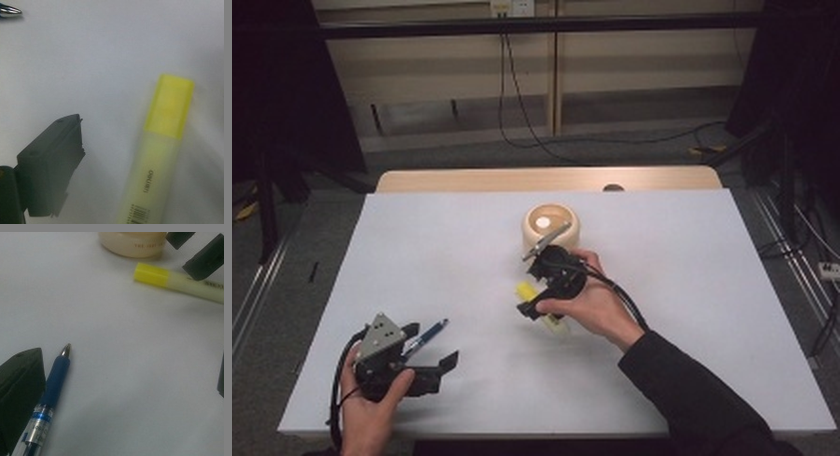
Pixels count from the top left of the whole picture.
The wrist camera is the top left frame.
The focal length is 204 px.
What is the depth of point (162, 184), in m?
0.114
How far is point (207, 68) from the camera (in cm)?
14.7
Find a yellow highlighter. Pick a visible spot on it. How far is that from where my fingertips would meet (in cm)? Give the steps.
Where the fingertips would meet: pixel (154, 123), depth: about 11.2 cm
Yellow highlighter: pixel (160, 140), depth: about 12.0 cm
Forward = object depth - fingertip depth = 12.0 - 11.2 = 0.8 cm
Right of the fingertips: about 0.4 cm
Down from the fingertips: about 1.0 cm
Straight-line distance = sqrt(forward^2 + right^2 + down^2) = sqrt(0.8^2 + 0.4^2 + 1.0^2) = 1.3 cm
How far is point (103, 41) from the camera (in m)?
0.159
